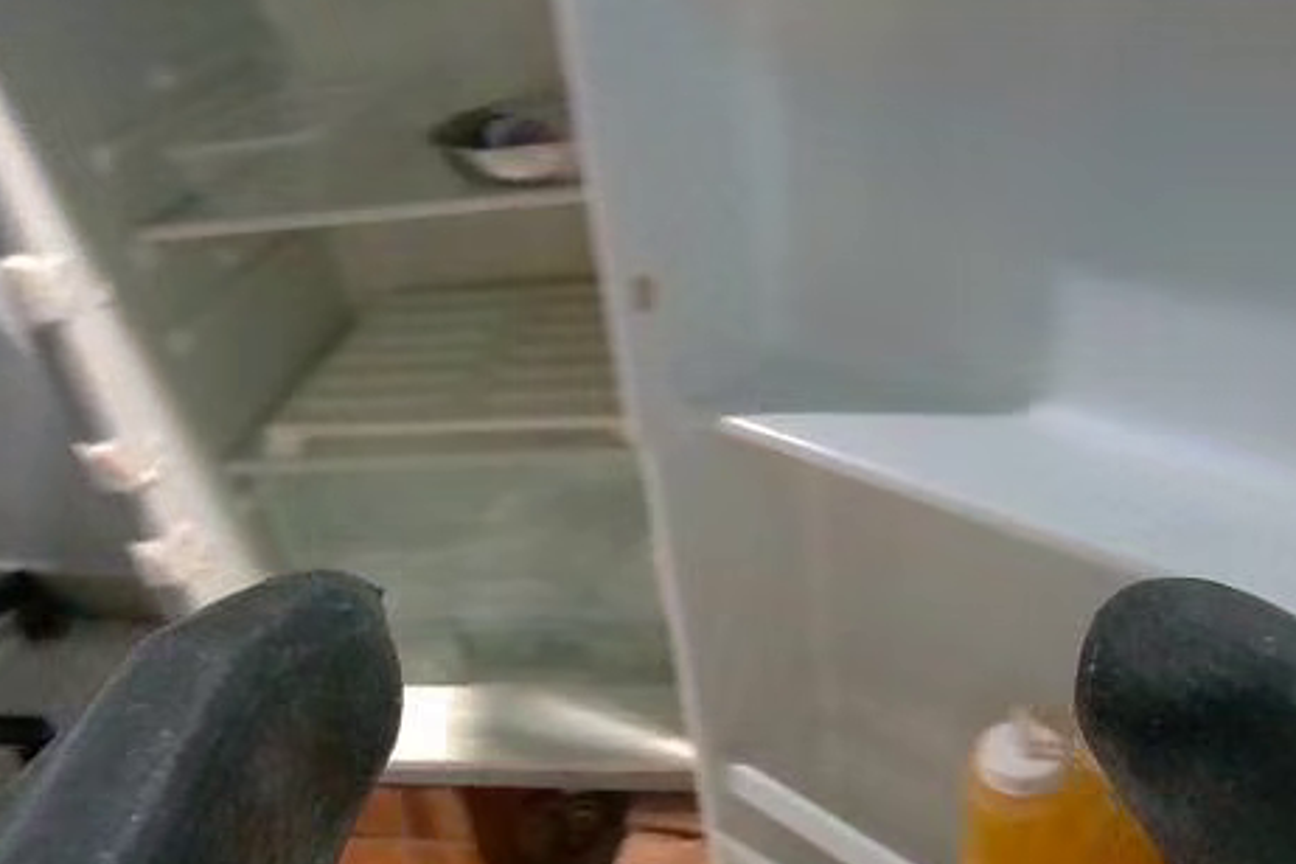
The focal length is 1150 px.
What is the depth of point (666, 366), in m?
0.497
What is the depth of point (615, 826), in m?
1.090
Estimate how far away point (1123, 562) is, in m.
0.384
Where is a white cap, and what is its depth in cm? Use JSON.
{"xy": [1022, 758], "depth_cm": 52.1}
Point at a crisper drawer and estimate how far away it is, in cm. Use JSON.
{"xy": [511, 556], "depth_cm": 86.3}
